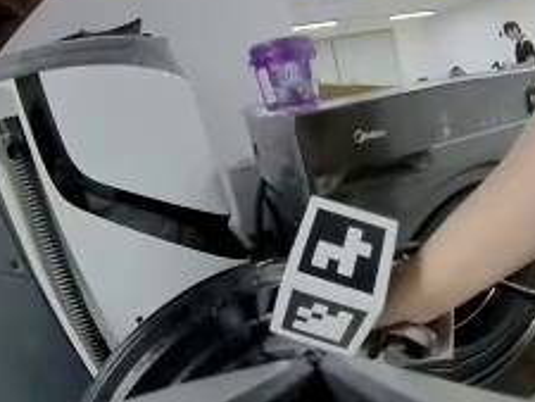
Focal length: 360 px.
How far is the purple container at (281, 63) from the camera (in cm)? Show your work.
Real size ≈ 13.5 cm
Edge pixels: (256, 75), (313, 72)
Apparent size = sqrt((313 - 256)^2 + (75 - 72)^2) = 57 px
Distance from the camera = focal length * real size / apparent size = 360 * 13.5 / 57 = 85.3 cm
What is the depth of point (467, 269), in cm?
23.7
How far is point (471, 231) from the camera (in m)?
0.232
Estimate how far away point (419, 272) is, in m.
0.258
